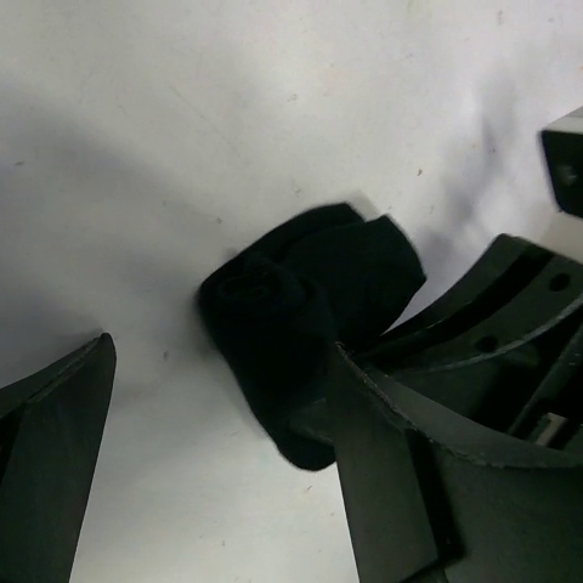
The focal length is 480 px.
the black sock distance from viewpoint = 16.8 centimetres
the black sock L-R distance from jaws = 2.5 centimetres to the right
